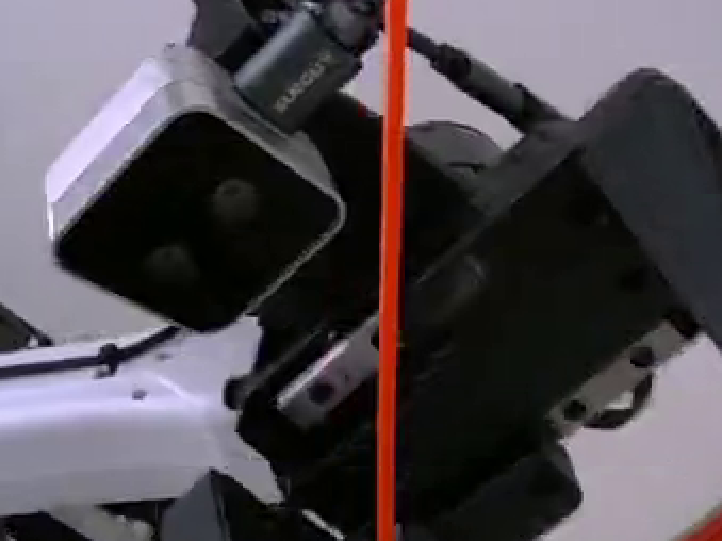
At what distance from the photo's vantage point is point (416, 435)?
0.189 meters

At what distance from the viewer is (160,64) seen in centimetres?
15.3

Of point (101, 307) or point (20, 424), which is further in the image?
point (101, 307)

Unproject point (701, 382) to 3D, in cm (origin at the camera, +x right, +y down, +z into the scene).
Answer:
(26.3, 8.6, 63.6)

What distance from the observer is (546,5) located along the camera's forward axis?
80.4cm

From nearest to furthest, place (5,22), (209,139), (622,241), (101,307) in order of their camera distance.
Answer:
(209,139)
(622,241)
(5,22)
(101,307)

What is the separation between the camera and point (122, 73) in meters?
0.789

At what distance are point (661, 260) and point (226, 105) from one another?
0.254 ft

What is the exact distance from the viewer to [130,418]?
294mm

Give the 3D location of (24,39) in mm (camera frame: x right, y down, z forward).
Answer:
(-307, -211, 767)

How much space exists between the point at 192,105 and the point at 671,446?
0.567 meters

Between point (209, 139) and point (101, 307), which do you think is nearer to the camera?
point (209, 139)

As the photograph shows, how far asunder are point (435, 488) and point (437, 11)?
671 millimetres

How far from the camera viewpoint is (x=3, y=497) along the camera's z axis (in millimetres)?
319

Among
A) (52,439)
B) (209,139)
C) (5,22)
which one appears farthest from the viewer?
(5,22)

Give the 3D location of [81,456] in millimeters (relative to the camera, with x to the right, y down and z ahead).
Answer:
(-101, 67, 304)

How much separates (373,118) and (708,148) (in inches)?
2.60

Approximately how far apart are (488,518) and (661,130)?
0.097 m

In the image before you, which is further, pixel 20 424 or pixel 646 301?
pixel 20 424

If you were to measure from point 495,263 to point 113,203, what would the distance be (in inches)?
2.91

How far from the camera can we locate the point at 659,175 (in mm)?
139

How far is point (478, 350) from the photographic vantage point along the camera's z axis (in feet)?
0.584

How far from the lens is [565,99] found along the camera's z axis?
2.766 feet
